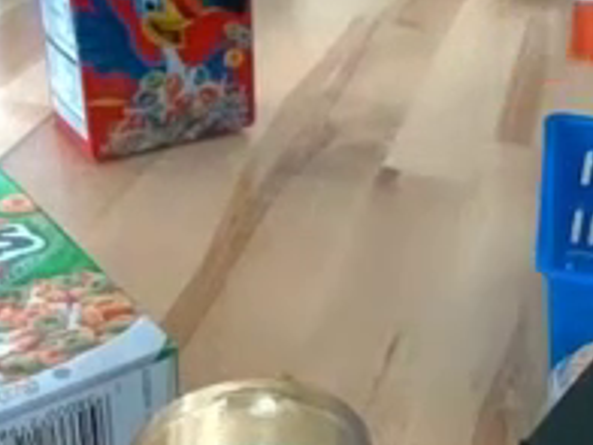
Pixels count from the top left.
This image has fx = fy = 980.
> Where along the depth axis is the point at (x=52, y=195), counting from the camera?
18.1 inches
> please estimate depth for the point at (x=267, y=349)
14.7 inches
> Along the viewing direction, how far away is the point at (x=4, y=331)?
11.8 inches
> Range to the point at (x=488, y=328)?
15.1 inches
